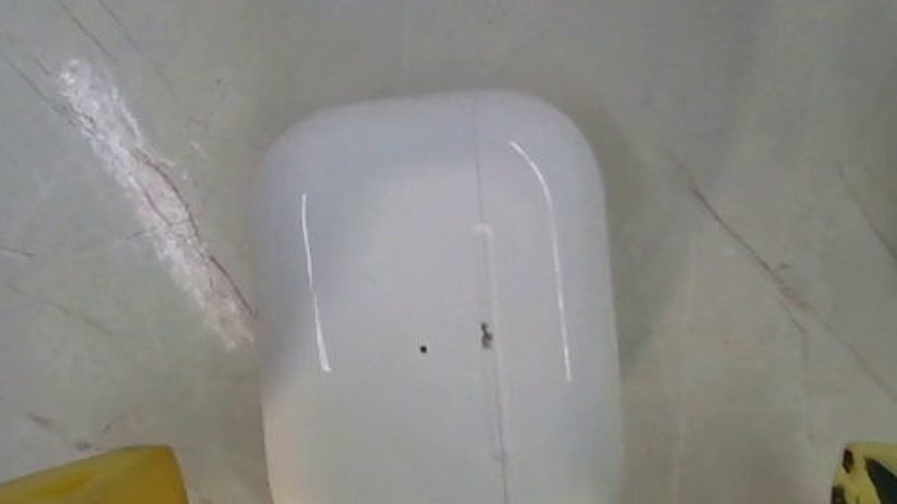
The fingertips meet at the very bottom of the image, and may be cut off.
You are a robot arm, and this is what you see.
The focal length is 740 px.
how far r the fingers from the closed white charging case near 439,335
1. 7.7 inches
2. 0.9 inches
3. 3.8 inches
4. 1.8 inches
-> 2
